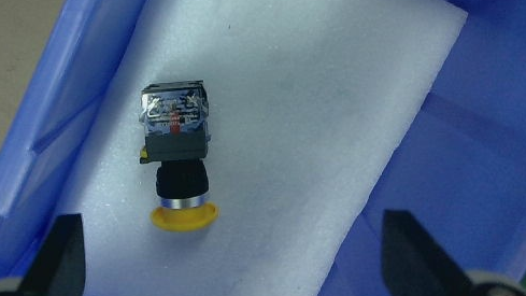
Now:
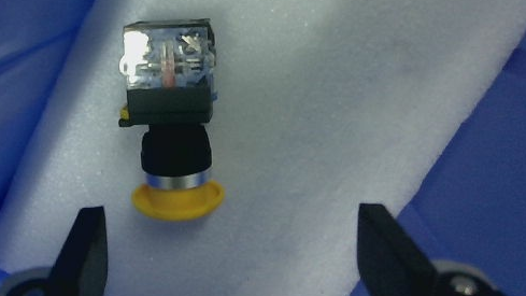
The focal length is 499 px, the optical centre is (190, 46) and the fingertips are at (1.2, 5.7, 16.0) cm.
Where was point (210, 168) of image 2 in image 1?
[208, 192]
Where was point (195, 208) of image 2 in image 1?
[197, 222]
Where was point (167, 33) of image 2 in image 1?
[173, 94]
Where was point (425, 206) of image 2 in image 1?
[372, 216]
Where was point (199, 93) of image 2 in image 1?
[197, 136]
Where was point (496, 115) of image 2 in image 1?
[415, 143]
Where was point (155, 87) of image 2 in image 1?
[165, 133]
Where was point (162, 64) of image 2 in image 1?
[170, 116]
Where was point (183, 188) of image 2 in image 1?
[188, 207]
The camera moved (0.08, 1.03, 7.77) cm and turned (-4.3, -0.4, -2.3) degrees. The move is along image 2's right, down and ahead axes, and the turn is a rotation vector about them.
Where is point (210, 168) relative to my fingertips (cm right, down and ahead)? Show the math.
Match in image 1: (208, 192)
Lens distortion: small
Without the rotation = (208, 192) rotated by (4.3, 0.4, 2.3) degrees = (206, 153)
Shift in y = 153 - 168 = -15 px
Pixels from centre = 153 - 46 = 107 px
Depth = (focal length * move down - pixels from centre * move ahead) / shift = (499 * 1.03 - 107 * 7.77) / (-15) = (513.97 - 831.39) / (-15) = -317.42 / (-15) = 21.2 cm
Right of the camera = (x - centre x) * depth / focal length = (210 - 190) * 21.2 / 499 = 0.8 cm
Down from the camera = (y - centre y) * depth / focal length = (168 - 46) * 21.2 / 499 = 5.2 cm
From the fingertips = (right, down, depth) - fingertips = (0.8, 5.2, 21.2) - (1.2, 5.7, 16.0) = (-0.4, -0.5, 5.2) cm
Between the fingers? no
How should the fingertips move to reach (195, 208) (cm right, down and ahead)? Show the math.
Match in image 1: (197, 222)
Lens distortion: small
Without the rotation = (197, 222) rotated by (4.3, 0.4, 2.3) degrees = (194, 181)
Shift in y = 181 - 208 = -27 px
Pixels from centre = 181 - 46 = 135 px
Depth = (focal length * move down - pixels from centre * move ahead) / shift = (499 * 1.03 - 135 * 7.77) / (-27) = (513.97 - 1048.95) / (-27) = -534.98 / (-27) = 19.8 cm
Right of the camera = (x - centre x) * depth / focal length = (195 - 190) * 19.8 / 499 = 0.2 cm
Down from the camera = (y - centre y) * depth / focal length = (208 - 46) * 19.8 / 499 = 6.4 cm
From the fingertips = (right, down, depth) - fingertips = (0.2, 6.4, 19.8) - (1.2, 5.7, 16.0) = (-1.0, 0.7, 3.8) cm
Between the fingers? no
